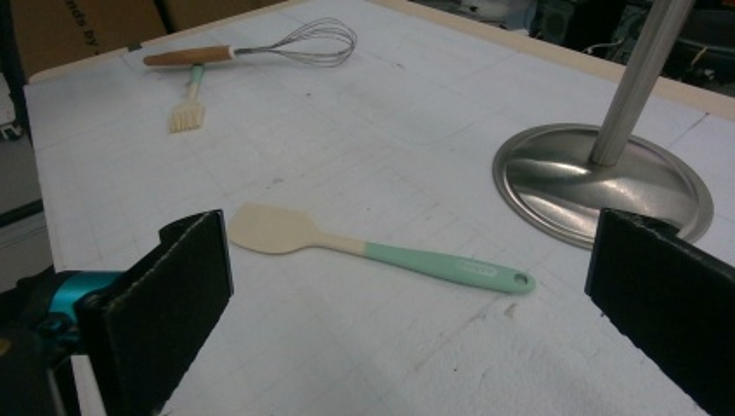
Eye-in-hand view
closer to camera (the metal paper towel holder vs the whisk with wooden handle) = the metal paper towel holder
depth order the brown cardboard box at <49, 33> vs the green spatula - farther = the brown cardboard box
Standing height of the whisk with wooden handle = 1.8 centimeters
